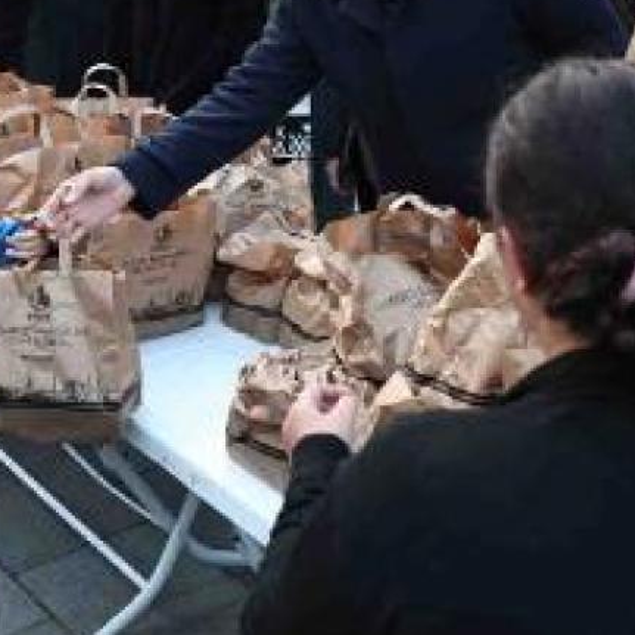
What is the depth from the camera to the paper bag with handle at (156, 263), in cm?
292.2
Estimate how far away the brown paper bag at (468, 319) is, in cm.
194.6
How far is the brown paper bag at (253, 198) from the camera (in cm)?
328.3
